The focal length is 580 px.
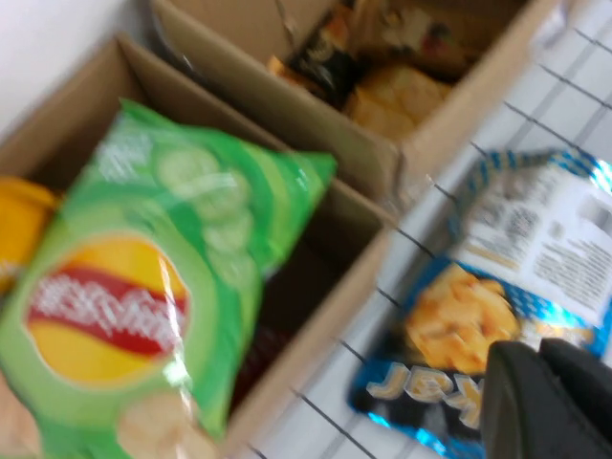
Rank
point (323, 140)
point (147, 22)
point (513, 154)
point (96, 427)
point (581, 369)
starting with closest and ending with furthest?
point (581, 369) < point (96, 427) < point (323, 140) < point (147, 22) < point (513, 154)

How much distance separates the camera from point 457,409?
378mm

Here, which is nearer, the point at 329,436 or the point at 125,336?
the point at 125,336

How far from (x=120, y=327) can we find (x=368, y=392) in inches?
8.30

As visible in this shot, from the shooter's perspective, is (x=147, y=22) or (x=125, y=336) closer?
(x=125, y=336)

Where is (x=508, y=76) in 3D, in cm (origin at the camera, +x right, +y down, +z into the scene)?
(14.0, -11.1, 39.7)

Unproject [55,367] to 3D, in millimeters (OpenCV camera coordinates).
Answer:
(-101, 53, 238)

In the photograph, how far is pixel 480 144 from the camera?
458 mm

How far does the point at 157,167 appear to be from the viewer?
0.870ft

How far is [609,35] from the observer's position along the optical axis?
1.576 feet

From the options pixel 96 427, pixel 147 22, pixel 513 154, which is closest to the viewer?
pixel 96 427

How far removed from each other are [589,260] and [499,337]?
78 millimetres

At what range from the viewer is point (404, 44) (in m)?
0.477

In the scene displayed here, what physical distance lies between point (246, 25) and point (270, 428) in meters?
0.289

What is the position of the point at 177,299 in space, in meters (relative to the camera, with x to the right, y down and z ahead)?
(-0.054, 0.027, 0.249)

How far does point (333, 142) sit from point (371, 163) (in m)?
0.024

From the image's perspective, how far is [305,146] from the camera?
335 mm

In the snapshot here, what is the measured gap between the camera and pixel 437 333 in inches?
15.19

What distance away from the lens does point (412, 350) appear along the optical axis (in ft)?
1.279

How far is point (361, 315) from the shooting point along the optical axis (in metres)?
0.423

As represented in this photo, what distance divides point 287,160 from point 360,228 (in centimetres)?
7.0

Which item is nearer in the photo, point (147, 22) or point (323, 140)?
point (323, 140)

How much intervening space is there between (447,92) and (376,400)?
23.8cm
